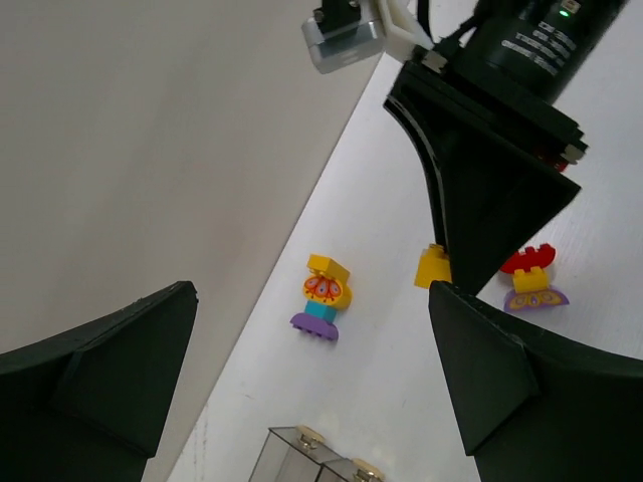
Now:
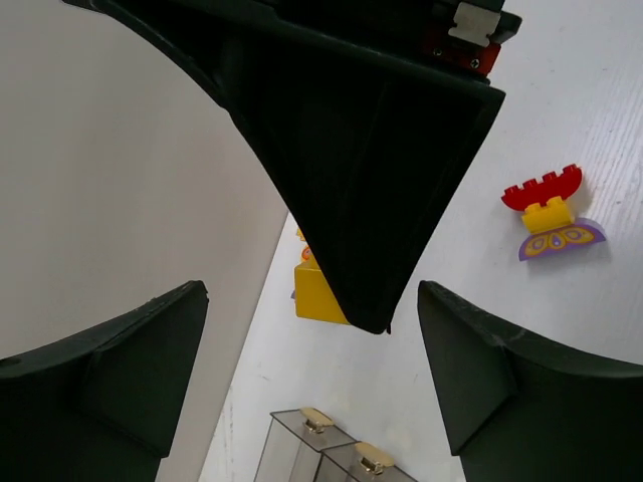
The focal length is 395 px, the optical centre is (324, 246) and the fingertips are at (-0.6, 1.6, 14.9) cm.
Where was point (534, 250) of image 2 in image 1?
[517, 305]
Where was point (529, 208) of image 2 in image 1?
[517, 272]
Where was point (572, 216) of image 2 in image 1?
[547, 282]
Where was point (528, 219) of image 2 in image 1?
[517, 280]
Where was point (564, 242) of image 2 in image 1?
[539, 302]
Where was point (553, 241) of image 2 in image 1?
[531, 300]
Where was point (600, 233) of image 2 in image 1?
[565, 298]
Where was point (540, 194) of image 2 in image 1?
[522, 262]
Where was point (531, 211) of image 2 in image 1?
[519, 274]
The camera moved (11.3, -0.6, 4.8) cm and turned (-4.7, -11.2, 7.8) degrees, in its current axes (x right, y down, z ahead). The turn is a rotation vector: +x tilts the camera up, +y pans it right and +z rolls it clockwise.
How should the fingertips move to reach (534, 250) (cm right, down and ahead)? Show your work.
In image 1: (517, 305)
Lens distortion: small
Corrected for the turn = (517, 305) rotated by (4.7, 11.2, -7.8) degrees = (627, 242)
Disparity in x = 627 − 534 = 93 px
Pixels from centre = 627 − 324 = 303 px
Depth = (focal length × move right − pixels from centre × move ahead) / disparity = (395 × 11.3 − 303 × 4.8) / 93 = (4463.5 − 1454.4) / 93 = 3009.1 / 93 = 32.4 cm
Right of the camera ≈ 17.5 cm
Down from the camera ≈ 0.3 cm
From the fingertips = (right, down, depth) − fingertips = (17.5, 0.3, 32.4) − (-0.6, 1.6, 14.9) = (18.1, -1.3, 17.5) cm
Is that point where the fingertips would close? no
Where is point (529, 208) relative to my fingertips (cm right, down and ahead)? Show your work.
In image 1: (517, 272)
Lens distortion: small
Corrected for the turn = (517, 272) rotated by (4.7, 11.2, -7.8) degrees = (624, 205)
Disparity in x = 624 − 529 = 95 px
Pixels from centre = 624 − 324 = 300 px
Depth = (focal length × move right − pixels from centre × move ahead) / disparity = (395 × 11.3 − 300 × 4.8) / 95 = (4463.5 − 1440) / 95 = 3023.5 / 95 = 31.8 cm
Right of the camera ≈ 16.7 cm
Down from the camera ≈ -3.1 cm
From the fingertips = (right, down, depth) − fingertips = (16.7, -3.1, 31.8) − (-0.6, 1.6, 14.9) = (17.3, -4.7, 16.9) cm
Is that point where the fingertips would close? no
